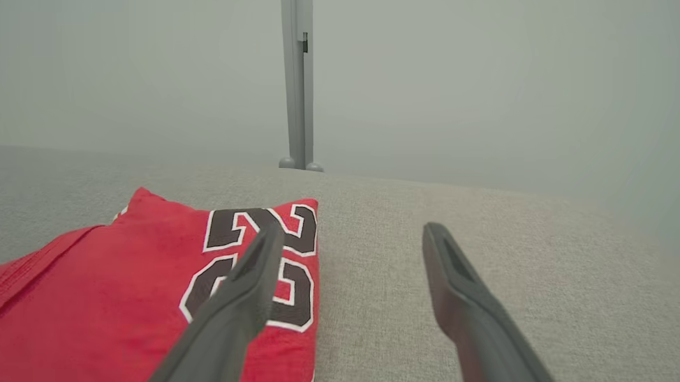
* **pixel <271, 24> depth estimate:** 67.5cm
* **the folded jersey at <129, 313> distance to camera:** 18.5cm
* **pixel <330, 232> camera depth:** 31.3cm
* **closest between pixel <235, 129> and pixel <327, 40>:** pixel <327, 40>
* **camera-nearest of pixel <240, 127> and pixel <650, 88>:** pixel <650, 88>
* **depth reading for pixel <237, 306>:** 7.5cm
